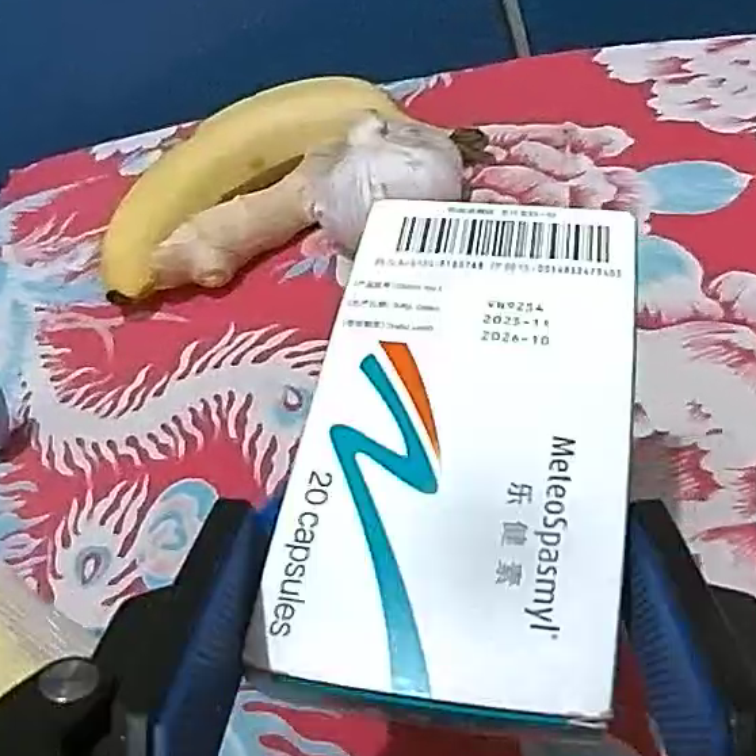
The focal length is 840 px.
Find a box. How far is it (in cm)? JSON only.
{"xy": [447, 548], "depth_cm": 10.9}
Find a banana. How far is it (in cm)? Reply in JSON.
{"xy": [236, 151], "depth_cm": 33.7}
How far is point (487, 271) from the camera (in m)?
0.14
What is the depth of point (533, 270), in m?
0.14
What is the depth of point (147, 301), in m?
0.32
